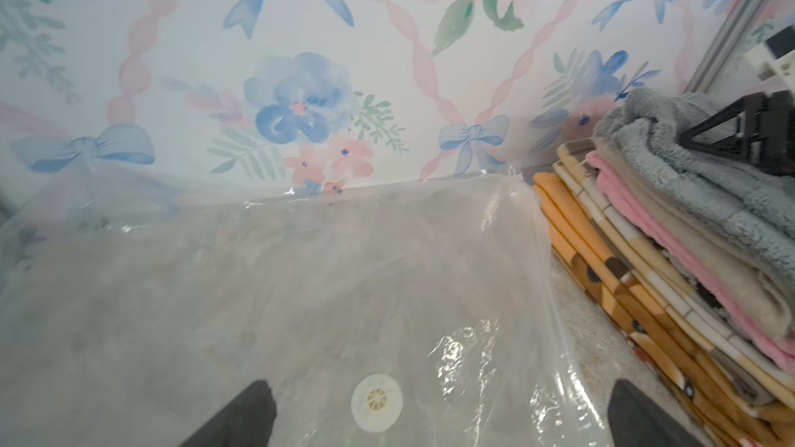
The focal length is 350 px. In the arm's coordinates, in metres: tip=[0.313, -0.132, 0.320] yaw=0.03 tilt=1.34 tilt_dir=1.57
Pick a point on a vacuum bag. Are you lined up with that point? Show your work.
Vacuum bag: pixel (275, 282)
Spot straight below the gripper: below the image
Offset right in the image ≈ -0.183 m
Offset up in the image ≈ 0.242 m
Image right, in the arm's axes = (cos(yaw), sin(yaw)) = (cos(0.03), sin(0.03)) = (1.000, 0.030)
Image up, in the arm's axes = (-sin(yaw), cos(yaw)) = (-0.030, 1.000)
Move = offset right * image right + offset up * image up = -0.183 * (1.000, 0.030) + 0.242 * (-0.030, 1.000) = (-0.190, 0.237) m
Goal = tip + move = (0.313, -0.132) + (-0.190, 0.237) = (0.123, 0.105) m
Length of the move = sqrt((-0.190)^2 + 0.237^2) = 0.304 m
Lined up (within 0.02 m)? 0.304 >= 0.02, so no
